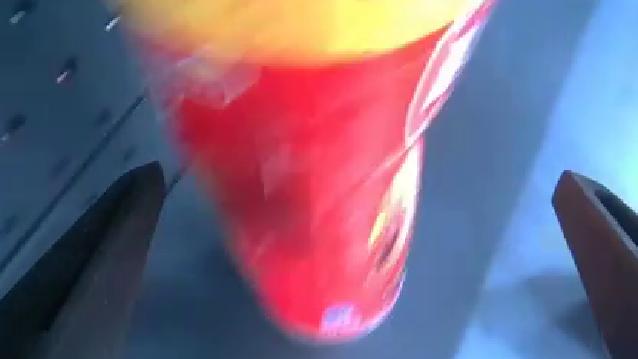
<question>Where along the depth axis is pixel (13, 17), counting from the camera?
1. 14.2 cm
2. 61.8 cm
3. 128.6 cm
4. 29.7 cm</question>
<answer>1.</answer>
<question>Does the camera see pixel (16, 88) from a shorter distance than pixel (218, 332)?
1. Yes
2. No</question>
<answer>1.</answer>
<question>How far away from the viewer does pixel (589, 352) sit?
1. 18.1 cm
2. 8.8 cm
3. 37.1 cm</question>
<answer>1.</answer>
